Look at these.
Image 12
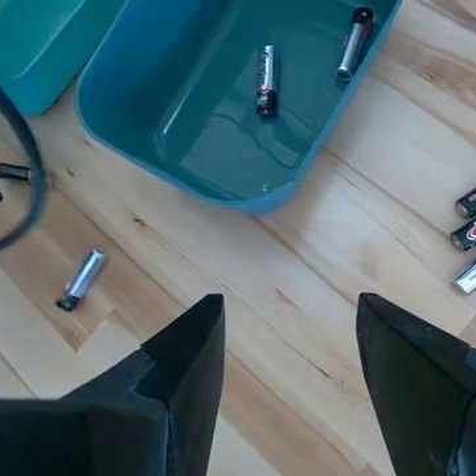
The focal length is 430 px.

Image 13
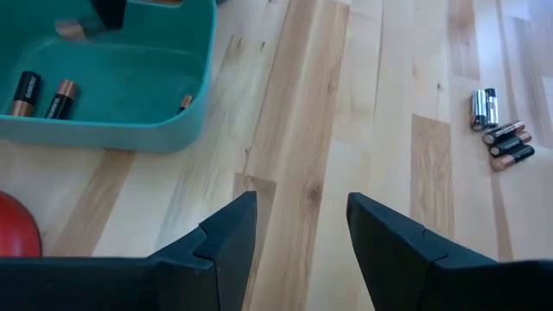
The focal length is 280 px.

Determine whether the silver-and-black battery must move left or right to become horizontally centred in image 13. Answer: left
